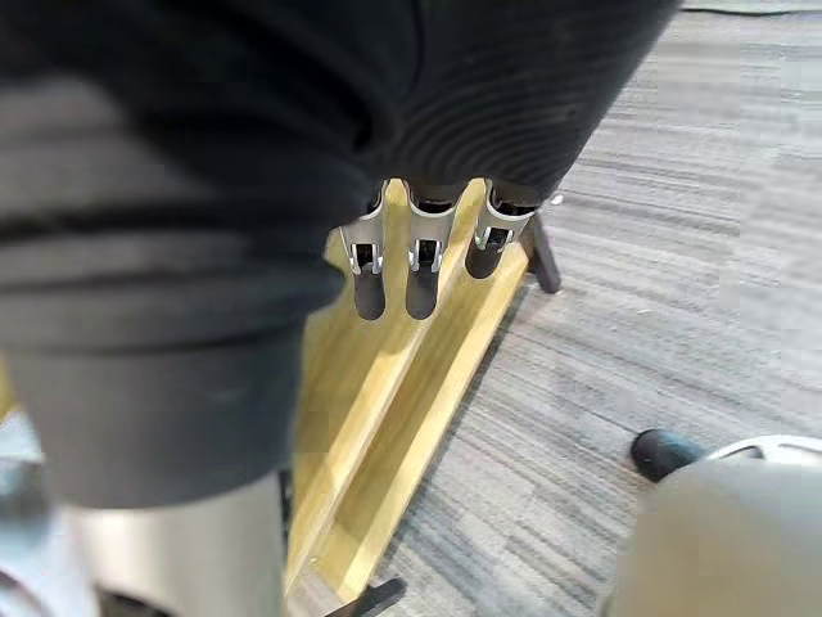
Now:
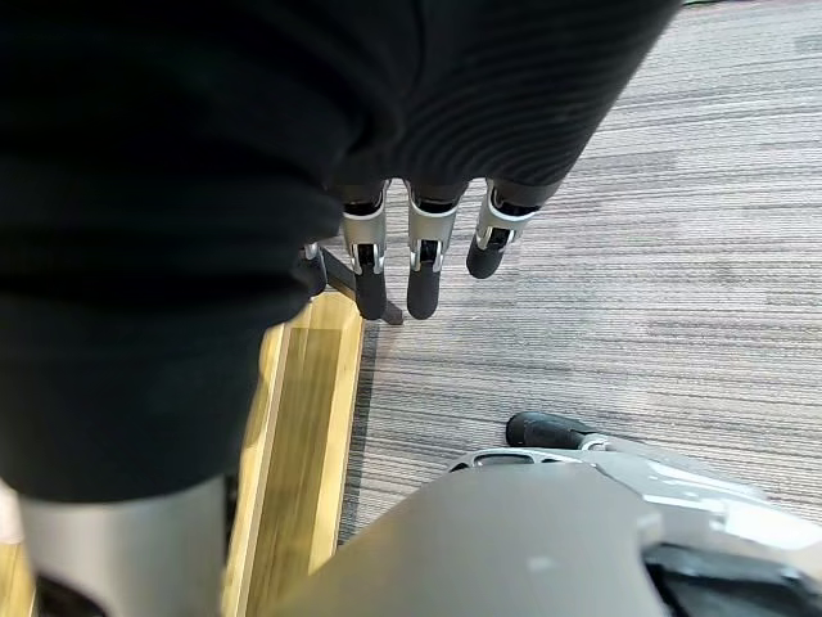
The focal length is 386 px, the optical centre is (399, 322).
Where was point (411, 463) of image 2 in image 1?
[514, 433]
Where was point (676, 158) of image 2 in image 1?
out of view
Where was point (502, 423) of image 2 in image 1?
[632, 432]
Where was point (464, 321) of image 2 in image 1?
[629, 312]
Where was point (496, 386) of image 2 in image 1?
[641, 392]
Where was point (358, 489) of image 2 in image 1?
[453, 436]
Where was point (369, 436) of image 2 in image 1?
[480, 392]
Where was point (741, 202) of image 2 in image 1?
out of view
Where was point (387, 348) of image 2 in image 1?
[529, 314]
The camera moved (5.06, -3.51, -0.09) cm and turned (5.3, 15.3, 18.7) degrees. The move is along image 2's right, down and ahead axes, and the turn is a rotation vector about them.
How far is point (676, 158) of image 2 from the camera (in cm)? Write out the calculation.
In image 1: out of view, so can't triangulate
Estimated depth ≈ 52.2 cm
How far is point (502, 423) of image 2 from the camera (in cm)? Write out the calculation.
In image 1: (632, 432)
Lens distortion: small
Without the rotation = (632, 432) rotated by (-5.3, -15.3, -18.7) degrees = (538, 398)
Parallax in x = 538 - 502 = 36 px
Pixels from centre = 538 - 399 = 139 px
Depth = (focal length · move right - pixels from centre · move ahead) / parallax = (386 · 5.06 - 139 · (-0.09)) / 36 = (1953.16 - (-12.51)) / 36 = 1965.67 / 36 = 54.6 cm
